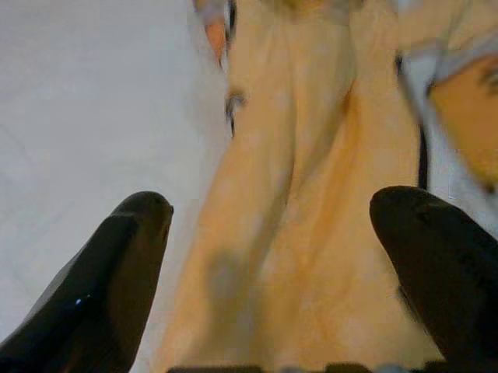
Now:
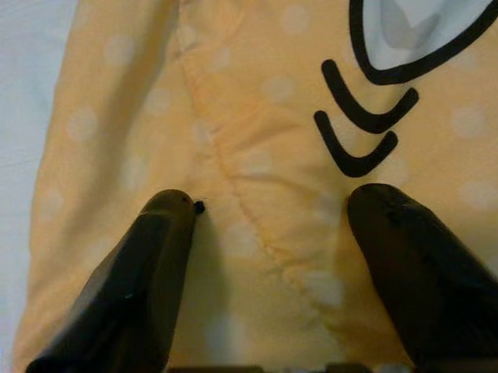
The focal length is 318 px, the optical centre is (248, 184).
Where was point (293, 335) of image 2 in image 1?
out of view
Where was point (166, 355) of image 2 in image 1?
on the gripper
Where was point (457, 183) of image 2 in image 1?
out of view
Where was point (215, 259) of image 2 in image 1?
out of view
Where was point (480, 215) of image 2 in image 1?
out of view
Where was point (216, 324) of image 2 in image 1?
out of view
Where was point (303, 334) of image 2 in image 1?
out of view
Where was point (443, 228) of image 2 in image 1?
on the gripper
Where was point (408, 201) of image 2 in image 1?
on the gripper
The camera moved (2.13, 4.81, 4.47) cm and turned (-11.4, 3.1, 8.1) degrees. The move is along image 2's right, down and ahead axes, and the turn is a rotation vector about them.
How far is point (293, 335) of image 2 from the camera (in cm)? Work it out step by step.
Same point in image 1: out of view, so can't triangulate
Depth ≈ 9.0 cm
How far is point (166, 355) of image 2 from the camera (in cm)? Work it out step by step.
Same point in image 1: it moves with the camera, so can't triangulate
Depth ≈ 7.2 cm
